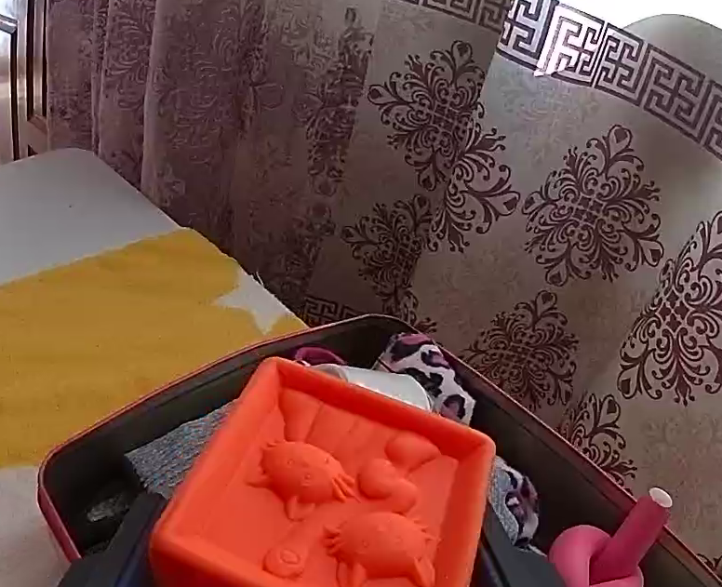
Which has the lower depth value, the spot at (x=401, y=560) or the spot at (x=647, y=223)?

The spot at (x=401, y=560) is closest.

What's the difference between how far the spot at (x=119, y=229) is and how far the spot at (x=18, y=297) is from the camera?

Depth difference is 8.6 centimetres.

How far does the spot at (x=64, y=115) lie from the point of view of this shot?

The depth is 64.9 centimetres.

